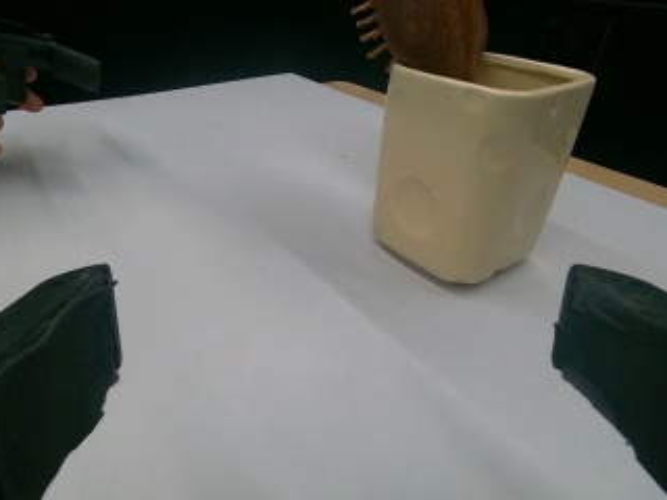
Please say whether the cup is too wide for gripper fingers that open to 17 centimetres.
no
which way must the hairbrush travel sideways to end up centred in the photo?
left
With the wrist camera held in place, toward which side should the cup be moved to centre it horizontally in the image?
left
